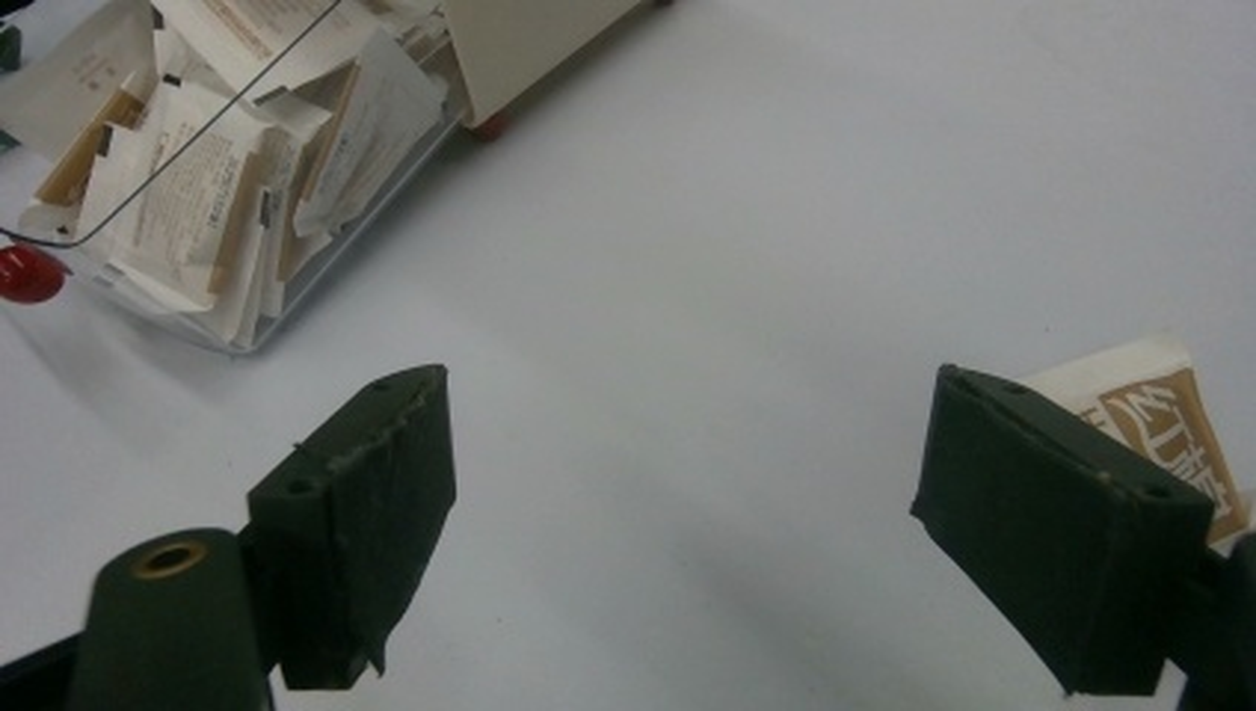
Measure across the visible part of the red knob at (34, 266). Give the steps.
Real span ≈ 1.6 cm
Edges: (34, 247), (34, 300)
Apparent span = 300 - 247 = 53 px
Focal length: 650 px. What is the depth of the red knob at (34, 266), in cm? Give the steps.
Depth = focal length * real span / apparent span = 650 * 1.6 / 53 = 19.6 cm
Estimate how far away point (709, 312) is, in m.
0.196
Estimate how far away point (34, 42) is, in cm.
34.8
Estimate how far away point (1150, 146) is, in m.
0.222
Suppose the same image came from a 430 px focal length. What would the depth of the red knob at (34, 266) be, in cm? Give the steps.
Depth = focal length * real span / apparent span = 430 * 1.6 / 53 = 13.0 cm
